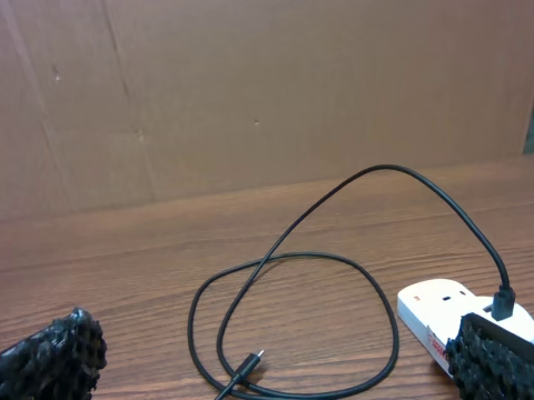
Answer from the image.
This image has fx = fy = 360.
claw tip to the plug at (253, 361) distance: 21.6 centimeters
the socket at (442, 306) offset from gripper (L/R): 13.5 centimeters to the right
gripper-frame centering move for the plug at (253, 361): 2.5 centimeters to the left, 16.7 centimeters down
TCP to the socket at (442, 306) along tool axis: 17.0 centimeters
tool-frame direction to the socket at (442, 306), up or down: down
